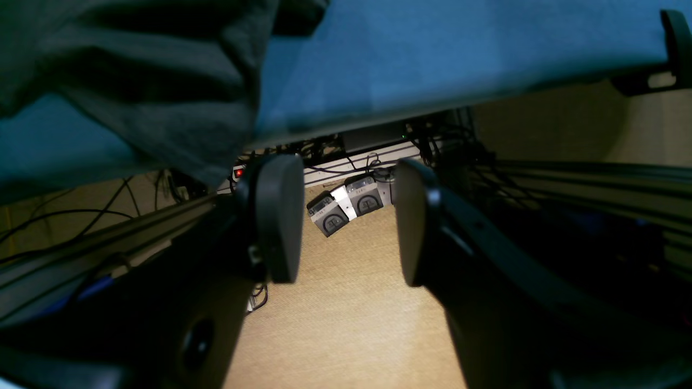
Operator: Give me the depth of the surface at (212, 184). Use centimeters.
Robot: 22.5 cm
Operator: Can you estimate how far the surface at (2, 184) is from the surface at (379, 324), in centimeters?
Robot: 100.3 cm
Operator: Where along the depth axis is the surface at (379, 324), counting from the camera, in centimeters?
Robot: 103.0 cm
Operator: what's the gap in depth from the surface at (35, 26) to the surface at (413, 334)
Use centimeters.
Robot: 85.4 cm
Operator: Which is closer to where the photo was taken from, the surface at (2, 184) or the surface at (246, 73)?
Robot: The surface at (246, 73)
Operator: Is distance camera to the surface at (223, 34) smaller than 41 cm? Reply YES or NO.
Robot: YES
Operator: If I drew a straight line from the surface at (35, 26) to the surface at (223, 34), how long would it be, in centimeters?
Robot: 12.2 cm
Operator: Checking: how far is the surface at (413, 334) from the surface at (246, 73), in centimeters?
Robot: 106.6 cm
